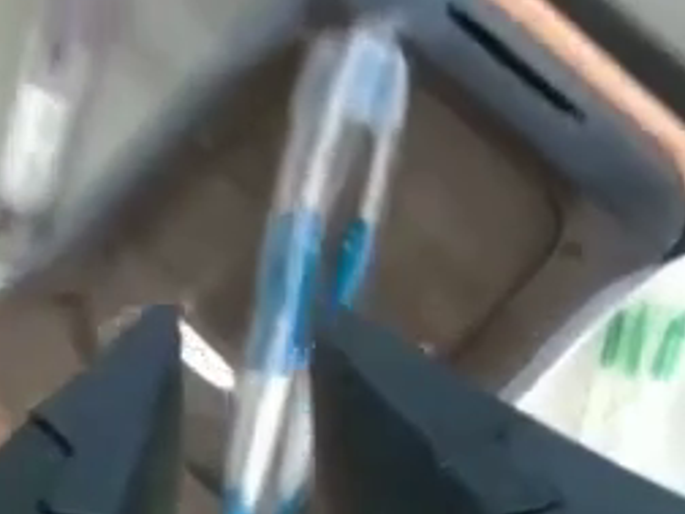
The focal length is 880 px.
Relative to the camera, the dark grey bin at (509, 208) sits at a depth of 34.9 centimetres.
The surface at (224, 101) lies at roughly 30.6 centimetres from the camera.
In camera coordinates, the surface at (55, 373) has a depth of 34.4 centimetres.
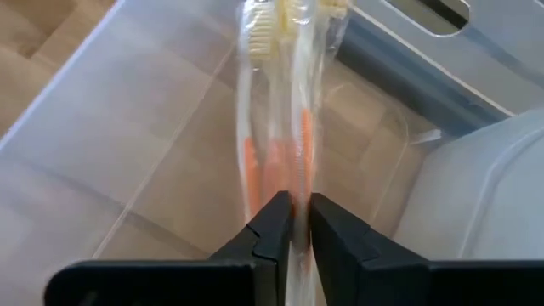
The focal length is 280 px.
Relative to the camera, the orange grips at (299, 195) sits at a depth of 10.5 centimetres.
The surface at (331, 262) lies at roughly 7.8 centimetres from the camera.
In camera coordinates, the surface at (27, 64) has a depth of 13.5 centimetres.
